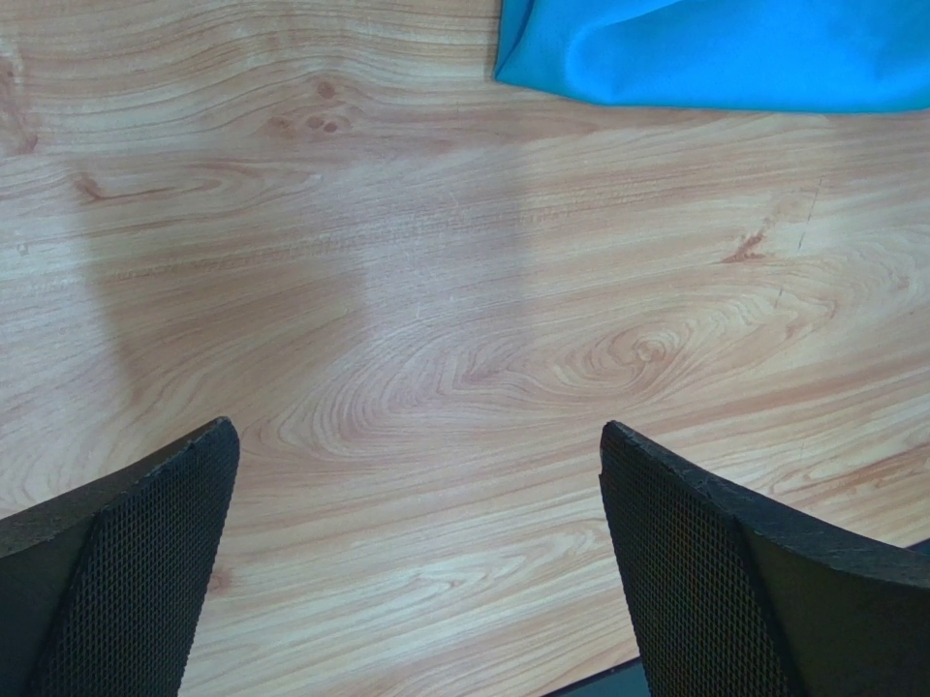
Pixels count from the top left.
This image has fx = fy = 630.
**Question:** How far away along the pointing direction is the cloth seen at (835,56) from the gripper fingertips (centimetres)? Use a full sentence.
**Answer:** Projected onto the approach axis, the distance from the fingertips to the cloth seen at (835,56) comes to 16 centimetres.

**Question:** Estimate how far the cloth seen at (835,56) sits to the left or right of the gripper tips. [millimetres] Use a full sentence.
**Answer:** The left/right gap between the gripper fingers and the cloth seen at (835,56) measures 159 millimetres to the right.

